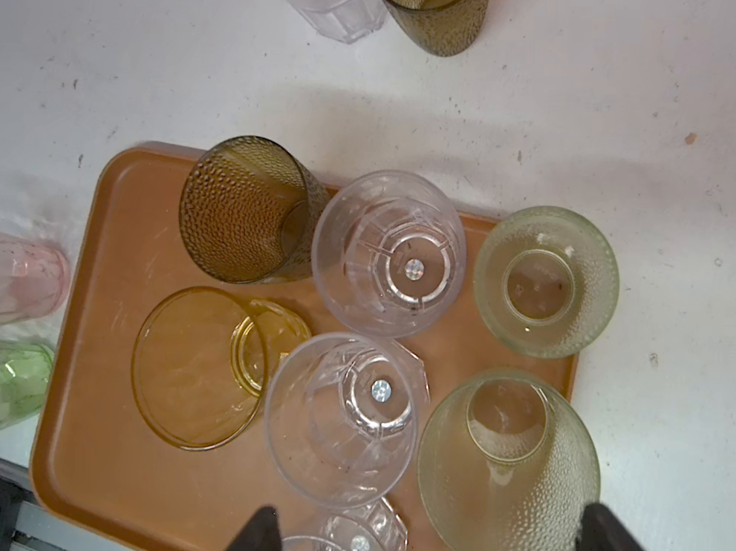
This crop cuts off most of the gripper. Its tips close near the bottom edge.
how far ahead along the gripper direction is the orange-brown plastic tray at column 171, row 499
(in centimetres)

19.1

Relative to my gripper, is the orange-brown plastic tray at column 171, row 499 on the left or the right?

left

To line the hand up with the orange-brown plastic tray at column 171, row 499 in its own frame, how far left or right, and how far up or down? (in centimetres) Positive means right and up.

[-18.1, -23.1]

